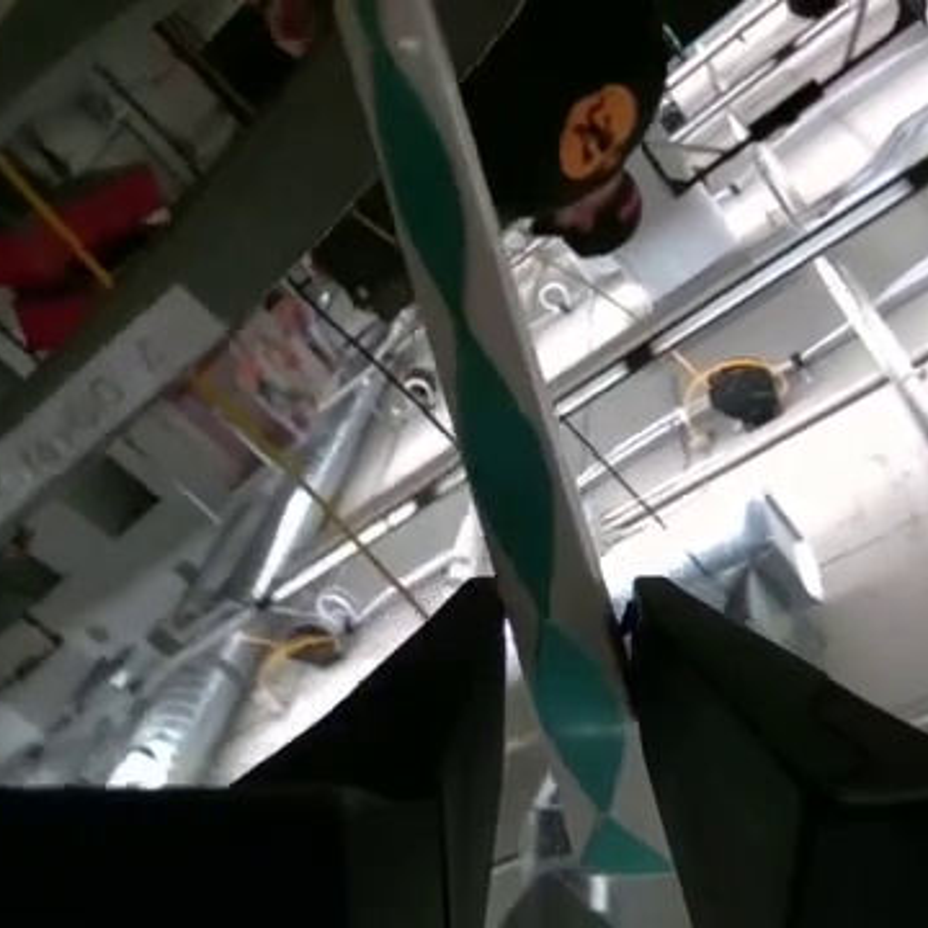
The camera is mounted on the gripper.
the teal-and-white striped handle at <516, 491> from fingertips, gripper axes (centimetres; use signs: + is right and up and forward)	[-0.6, +1.9, -0.4]
